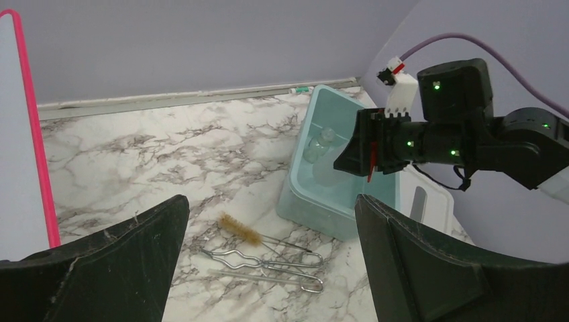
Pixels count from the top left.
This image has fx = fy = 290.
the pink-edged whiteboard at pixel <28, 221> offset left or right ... Left 209 mm.
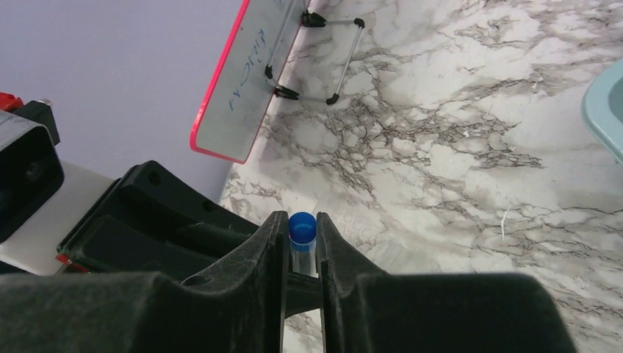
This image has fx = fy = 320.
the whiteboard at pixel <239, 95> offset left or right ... Left 93 mm.
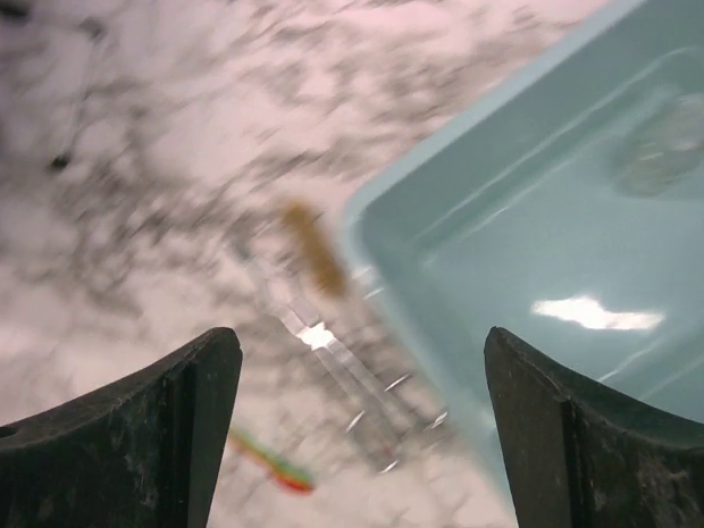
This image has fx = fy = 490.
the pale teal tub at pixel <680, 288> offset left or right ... Right 229 mm.
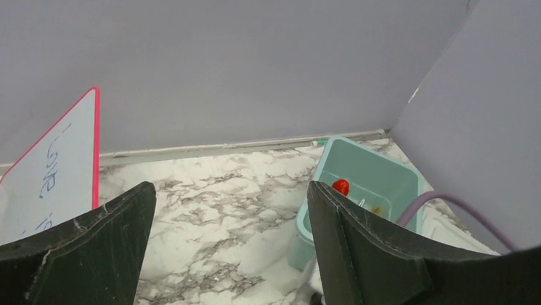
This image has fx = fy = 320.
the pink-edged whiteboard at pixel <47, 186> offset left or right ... Left 292 mm.
